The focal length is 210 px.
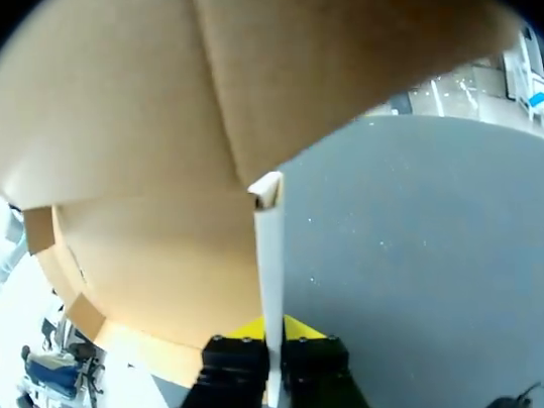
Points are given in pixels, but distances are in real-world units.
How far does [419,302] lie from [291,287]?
0.148 metres

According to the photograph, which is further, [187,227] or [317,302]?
[317,302]

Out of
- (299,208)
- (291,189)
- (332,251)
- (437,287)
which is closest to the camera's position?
(437,287)

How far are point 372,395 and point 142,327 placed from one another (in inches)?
8.41

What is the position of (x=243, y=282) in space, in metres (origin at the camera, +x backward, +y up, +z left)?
(-0.102, -0.040, 0.015)

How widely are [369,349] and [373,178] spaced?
9.32 inches

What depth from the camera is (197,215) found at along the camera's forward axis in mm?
94

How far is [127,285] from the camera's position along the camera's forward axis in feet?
0.392

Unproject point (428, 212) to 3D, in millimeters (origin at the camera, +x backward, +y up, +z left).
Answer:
(-205, -3, -189)

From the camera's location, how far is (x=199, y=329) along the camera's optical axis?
0.408 ft

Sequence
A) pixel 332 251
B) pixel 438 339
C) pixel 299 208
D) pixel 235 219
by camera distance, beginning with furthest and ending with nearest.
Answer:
pixel 299 208 → pixel 332 251 → pixel 438 339 → pixel 235 219

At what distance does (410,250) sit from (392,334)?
92mm

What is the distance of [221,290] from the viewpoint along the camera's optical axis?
0.106 metres

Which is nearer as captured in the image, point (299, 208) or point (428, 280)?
point (428, 280)

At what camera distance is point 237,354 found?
0.058 m

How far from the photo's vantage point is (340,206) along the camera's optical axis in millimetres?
289

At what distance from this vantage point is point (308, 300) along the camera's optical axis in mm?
213

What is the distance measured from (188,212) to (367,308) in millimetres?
182

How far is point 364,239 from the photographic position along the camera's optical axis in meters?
0.230

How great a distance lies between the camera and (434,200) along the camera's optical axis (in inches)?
8.29

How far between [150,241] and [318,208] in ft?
0.812

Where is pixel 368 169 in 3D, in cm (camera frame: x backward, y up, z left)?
(-31.4, 6.0, -15.5)

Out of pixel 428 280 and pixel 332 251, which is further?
pixel 332 251
